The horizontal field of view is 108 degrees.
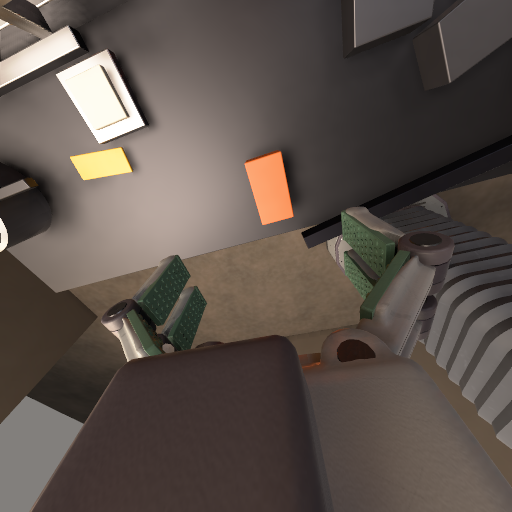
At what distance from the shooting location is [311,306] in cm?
165.5

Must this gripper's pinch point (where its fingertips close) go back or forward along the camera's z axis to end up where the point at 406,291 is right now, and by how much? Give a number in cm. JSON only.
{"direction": "back", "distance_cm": 7.6}

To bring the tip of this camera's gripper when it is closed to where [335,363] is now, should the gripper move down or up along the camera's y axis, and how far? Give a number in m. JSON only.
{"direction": "down", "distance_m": 0.019}

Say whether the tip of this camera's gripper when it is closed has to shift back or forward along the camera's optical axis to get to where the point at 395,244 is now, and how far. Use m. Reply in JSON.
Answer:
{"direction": "back", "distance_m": 0.055}

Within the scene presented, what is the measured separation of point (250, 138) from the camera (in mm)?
319

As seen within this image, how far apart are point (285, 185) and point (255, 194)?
5.2 centimetres

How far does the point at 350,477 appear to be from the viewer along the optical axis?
0.028 meters

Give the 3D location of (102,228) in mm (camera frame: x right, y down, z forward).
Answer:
(-339, -61, 410)

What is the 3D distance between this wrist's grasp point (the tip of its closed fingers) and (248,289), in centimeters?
144.9

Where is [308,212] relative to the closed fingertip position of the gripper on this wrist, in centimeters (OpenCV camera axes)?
(10.4, -9.7, 25.1)

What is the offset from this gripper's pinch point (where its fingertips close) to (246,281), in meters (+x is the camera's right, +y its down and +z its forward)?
(-0.083, 0.202, 1.376)

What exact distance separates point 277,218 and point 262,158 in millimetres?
102

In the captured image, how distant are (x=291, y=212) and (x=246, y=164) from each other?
0.365 ft

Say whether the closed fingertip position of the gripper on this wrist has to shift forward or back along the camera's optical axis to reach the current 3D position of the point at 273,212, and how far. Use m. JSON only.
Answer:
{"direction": "forward", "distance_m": 0.200}

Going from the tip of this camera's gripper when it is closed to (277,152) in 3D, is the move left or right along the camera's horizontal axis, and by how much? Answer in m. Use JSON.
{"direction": "right", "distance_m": 0.028}

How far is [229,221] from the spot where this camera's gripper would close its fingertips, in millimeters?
282

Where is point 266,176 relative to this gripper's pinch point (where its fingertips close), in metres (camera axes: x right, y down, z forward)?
(0.012, -0.136, 0.169)

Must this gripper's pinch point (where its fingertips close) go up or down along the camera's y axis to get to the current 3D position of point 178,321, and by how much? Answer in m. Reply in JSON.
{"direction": "down", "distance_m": 0.036}

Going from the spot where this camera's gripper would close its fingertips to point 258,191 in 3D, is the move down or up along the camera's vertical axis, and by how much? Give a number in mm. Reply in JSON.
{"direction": "up", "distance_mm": 116}

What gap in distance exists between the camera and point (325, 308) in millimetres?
1666
